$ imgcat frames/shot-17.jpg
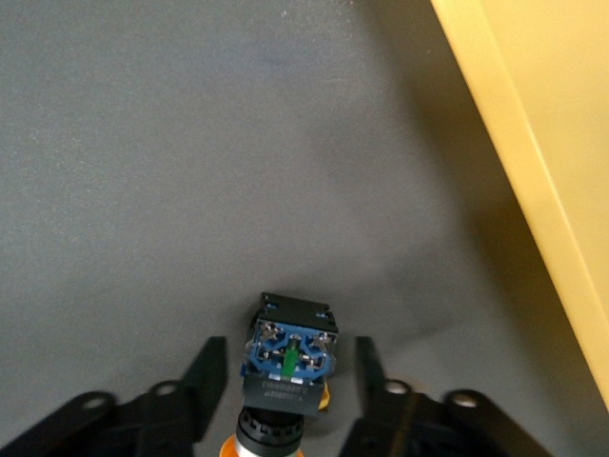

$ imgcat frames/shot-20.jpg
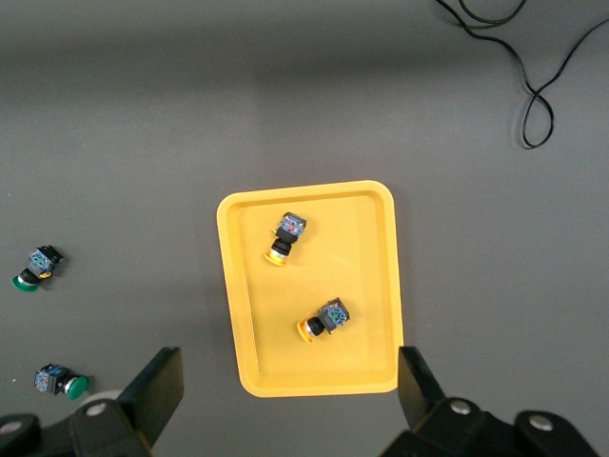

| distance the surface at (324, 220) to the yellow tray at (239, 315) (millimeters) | 202 |
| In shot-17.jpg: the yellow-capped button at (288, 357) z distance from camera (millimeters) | 151 |
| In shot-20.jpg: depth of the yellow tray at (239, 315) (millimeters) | 584 |
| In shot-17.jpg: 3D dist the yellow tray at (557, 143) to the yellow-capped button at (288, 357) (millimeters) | 149 |
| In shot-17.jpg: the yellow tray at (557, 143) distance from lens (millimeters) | 161 |
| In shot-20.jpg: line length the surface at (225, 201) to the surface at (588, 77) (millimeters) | 546 |
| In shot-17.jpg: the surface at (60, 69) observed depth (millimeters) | 140 |
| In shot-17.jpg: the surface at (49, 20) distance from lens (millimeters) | 136 |
